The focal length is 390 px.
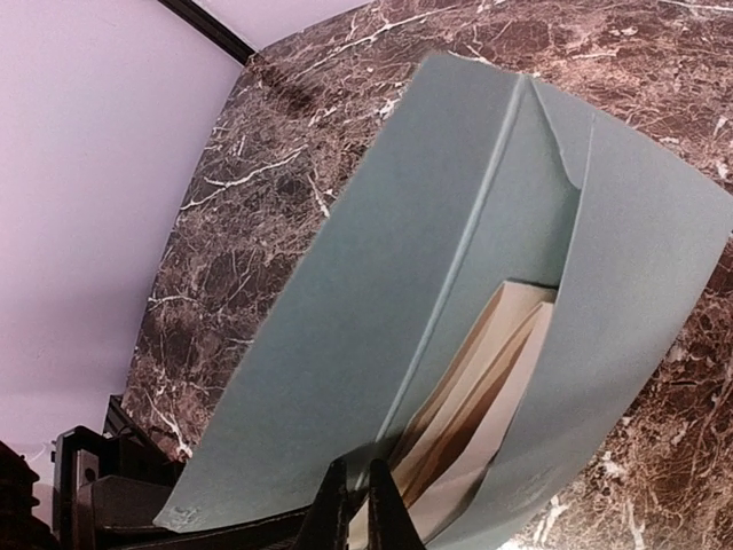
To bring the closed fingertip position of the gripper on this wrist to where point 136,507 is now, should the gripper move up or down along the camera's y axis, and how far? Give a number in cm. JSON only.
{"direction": "down", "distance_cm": 1.8}

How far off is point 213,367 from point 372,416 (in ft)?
1.294

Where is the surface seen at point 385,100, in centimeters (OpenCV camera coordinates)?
(3.3, -19.4, 40.4)

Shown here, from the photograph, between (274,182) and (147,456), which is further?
(274,182)

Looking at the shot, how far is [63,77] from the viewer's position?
46.1 centimetres

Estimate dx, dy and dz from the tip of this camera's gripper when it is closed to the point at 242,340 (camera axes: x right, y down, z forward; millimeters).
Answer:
(-124, 18, 318)

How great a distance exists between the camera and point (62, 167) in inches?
19.21

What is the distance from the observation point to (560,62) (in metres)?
0.289

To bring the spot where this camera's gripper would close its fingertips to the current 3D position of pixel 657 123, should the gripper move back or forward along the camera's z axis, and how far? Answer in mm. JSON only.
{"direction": "forward", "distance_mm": 131}

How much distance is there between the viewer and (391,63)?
421mm

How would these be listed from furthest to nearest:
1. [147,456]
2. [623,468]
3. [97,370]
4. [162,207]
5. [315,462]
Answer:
1. [162,207]
2. [97,370]
3. [623,468]
4. [147,456]
5. [315,462]

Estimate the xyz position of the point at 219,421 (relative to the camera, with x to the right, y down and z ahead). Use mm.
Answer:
(-25, 26, 66)

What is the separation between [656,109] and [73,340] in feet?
2.592

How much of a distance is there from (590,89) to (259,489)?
0.355m

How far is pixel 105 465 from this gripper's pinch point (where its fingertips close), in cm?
10.8

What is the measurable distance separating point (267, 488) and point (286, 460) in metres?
0.014

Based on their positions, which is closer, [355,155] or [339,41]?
[355,155]

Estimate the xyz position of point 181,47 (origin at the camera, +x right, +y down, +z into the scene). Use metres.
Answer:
(-0.340, -0.446, 0.626)

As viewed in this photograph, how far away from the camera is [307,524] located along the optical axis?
6.5 cm

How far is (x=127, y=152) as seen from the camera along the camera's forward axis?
576 mm

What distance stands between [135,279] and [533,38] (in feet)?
2.208

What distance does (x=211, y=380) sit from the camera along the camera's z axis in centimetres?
42.3

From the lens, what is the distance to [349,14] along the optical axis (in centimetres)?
52.5

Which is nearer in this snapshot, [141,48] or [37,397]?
[37,397]

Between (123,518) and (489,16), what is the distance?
1.646ft

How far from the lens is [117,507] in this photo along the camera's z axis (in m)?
0.091

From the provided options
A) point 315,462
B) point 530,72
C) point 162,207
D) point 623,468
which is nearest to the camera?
point 315,462
